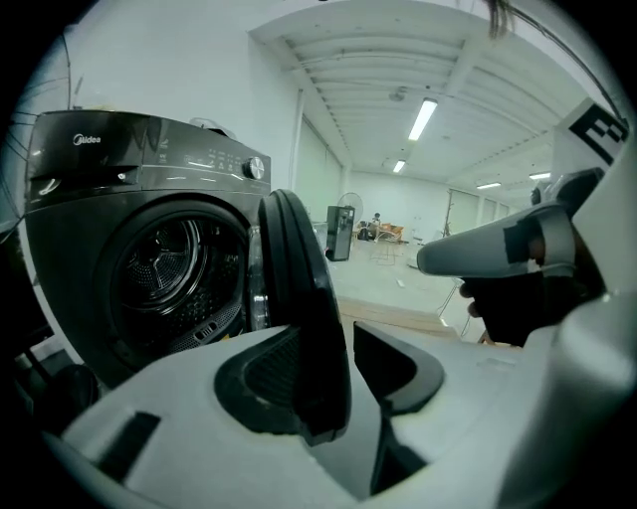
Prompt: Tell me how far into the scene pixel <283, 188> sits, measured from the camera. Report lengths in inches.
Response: 69 in

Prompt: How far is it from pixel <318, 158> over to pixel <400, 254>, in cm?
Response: 305 cm

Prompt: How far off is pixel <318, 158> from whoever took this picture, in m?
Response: 2.93 m

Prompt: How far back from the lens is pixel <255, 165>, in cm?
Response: 36 cm

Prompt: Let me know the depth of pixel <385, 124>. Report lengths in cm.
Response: 231 cm

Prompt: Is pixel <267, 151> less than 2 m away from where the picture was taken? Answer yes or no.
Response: Yes

